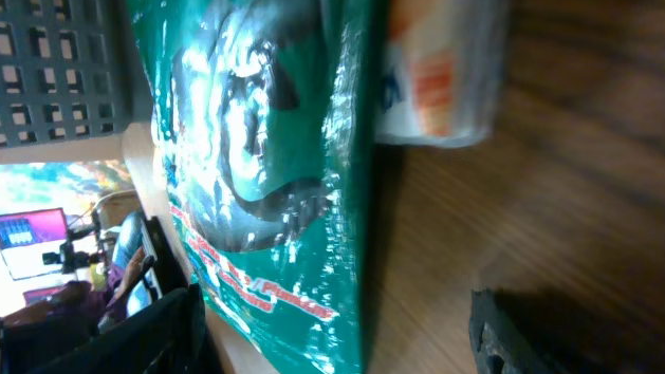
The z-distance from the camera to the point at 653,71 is 0.06 metres.
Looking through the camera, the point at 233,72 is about 0.10 metres away.
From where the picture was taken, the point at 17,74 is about 0.32 metres away.
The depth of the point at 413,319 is 0.12 metres.
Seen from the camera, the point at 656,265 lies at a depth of 0.07 metres.
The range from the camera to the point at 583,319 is 0.08 metres.
